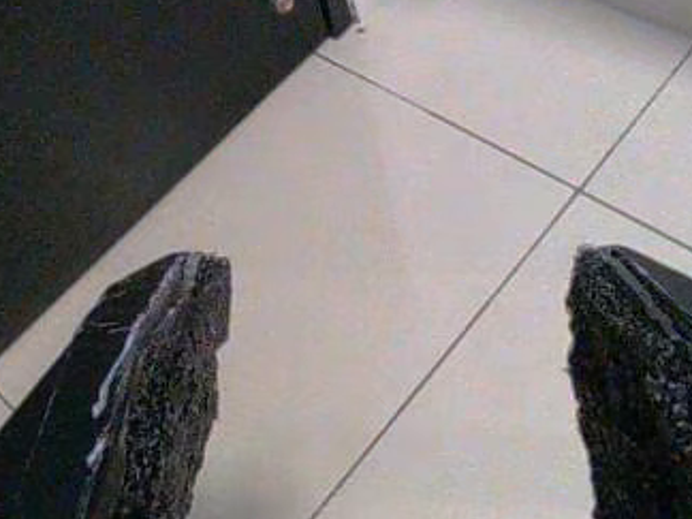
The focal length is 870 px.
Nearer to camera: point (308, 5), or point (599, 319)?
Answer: point (599, 319)
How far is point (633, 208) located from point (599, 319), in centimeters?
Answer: 89.4 cm
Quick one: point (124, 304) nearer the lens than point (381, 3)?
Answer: yes
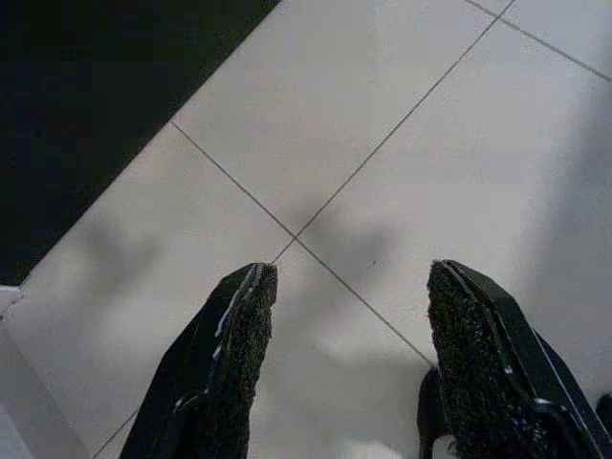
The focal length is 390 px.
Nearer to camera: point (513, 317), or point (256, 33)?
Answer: point (513, 317)
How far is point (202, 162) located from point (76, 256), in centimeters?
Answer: 34.8 cm
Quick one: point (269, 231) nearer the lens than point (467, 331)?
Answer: no
